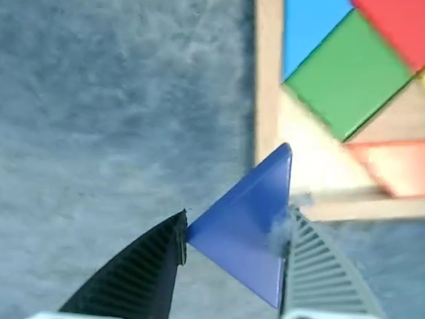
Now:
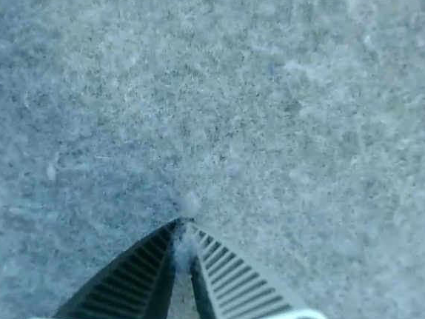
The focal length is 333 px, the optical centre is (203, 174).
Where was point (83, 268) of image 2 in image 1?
out of view
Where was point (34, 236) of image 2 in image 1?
out of view
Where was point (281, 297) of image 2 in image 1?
on the gripper
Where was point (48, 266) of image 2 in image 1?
out of view
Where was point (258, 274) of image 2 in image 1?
on the gripper
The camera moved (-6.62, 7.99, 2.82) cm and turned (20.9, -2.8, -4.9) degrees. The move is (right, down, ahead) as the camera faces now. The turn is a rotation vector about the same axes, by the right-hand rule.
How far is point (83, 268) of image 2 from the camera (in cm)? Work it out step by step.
Same point in image 1: out of view, so can't triangulate
Depth: about 12.3 cm
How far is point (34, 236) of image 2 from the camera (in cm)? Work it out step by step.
Same point in image 1: out of view, so can't triangulate
Depth: about 12.5 cm
